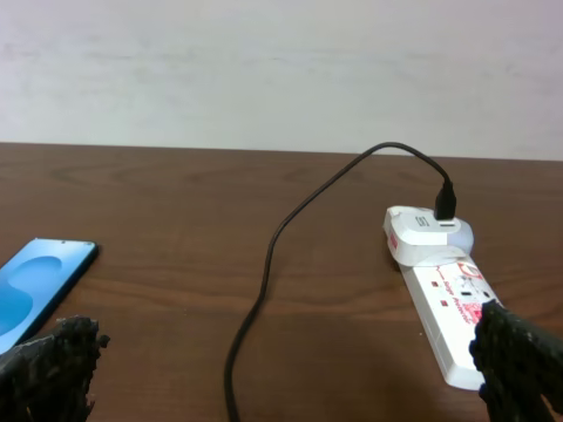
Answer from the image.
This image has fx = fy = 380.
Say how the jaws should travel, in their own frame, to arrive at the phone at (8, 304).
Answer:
Move 21.9 centimeters to the left, 12.8 centimeters down and 17.6 centimeters forward.
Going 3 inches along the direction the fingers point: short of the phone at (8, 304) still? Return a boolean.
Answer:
true
